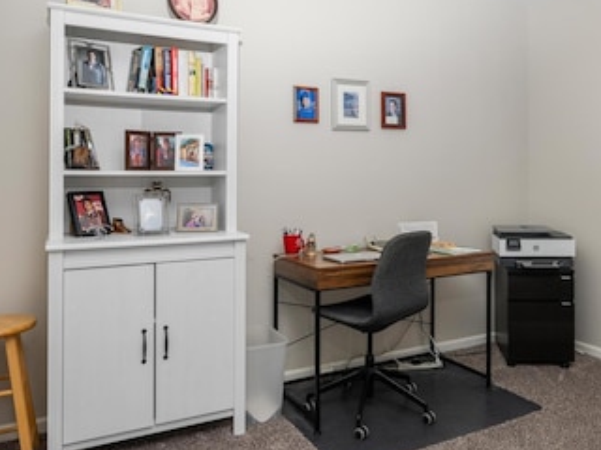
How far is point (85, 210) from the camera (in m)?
2.627
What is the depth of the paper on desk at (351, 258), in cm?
310.5
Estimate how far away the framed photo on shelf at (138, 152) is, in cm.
275.6
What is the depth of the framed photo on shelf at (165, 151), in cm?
276.6
